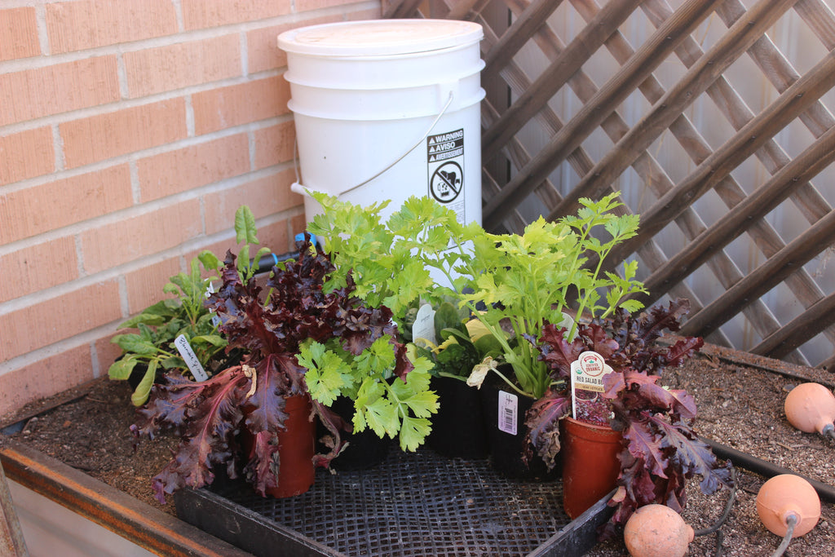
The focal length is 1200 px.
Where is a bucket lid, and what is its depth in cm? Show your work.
Pixel: (380, 37)
Opposite edges: (278, 41), (482, 33)
Size in the image = √((482 - 278)² + (41 - 33)²) = 204 px
Real size ≈ 30.2 cm
Distance = focal length · real size / size in the image = 1200 · 30.2 / 204 = 177.6 cm
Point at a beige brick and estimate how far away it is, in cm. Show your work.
Pixel: (122, 132)
Opposite edges: (64, 147), (183, 115)
Size in the image = √((183 - 64)² + (147 - 115)²) = 123 px
Real size ≈ 18.0 cm
Distance = focal length · real size / size in the image = 1200 · 18.0 / 123 = 175.6 cm
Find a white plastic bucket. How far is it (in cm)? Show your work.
Pixel: (388, 111)
Opposite edges: (278, 37), (480, 174)
Size in the image = √((480 - 278)² + (174 - 37)²) = 244 px
Real size ≈ 36.1 cm
Distance = focal length · real size / size in the image = 1200 · 36.1 / 244 = 177.5 cm
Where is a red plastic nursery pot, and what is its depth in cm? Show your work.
Pixel: (292, 448)
Opposite edges: (288, 496), (298, 395)
Size in the image = √((298 - 288)² + (496 - 395)²) = 101 px
Real size ≈ 12.6 cm
Distance = focal length · real size / size in the image = 1200 · 12.6 / 101 = 149.7 cm
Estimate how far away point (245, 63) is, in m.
1.875
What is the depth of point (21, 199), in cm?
163.8
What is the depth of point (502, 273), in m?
1.457
